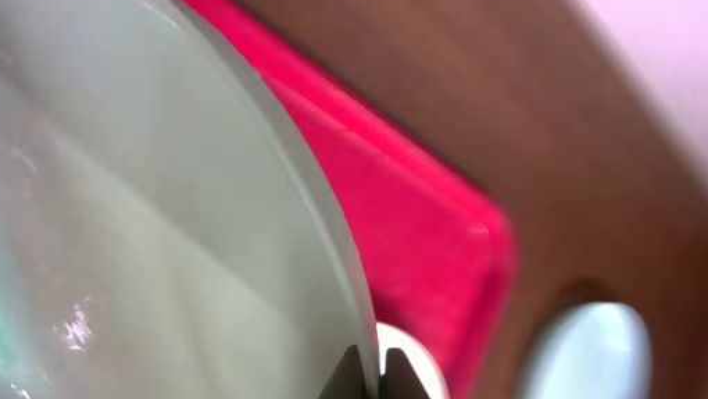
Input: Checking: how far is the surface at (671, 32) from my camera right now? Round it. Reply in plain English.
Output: That's 0.37m.
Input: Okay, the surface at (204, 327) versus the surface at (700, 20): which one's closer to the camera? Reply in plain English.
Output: The surface at (204, 327), I think.
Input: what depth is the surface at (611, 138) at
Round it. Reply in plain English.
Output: I'd estimate 0.43m.
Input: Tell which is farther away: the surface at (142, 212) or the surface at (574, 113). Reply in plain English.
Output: The surface at (574, 113) is more distant.
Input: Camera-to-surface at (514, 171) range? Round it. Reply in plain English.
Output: Somewhere near 0.36m.
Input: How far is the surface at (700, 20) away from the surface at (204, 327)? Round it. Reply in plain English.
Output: roughly 0.43m
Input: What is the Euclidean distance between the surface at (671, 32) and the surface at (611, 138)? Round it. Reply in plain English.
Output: Around 0.10m.
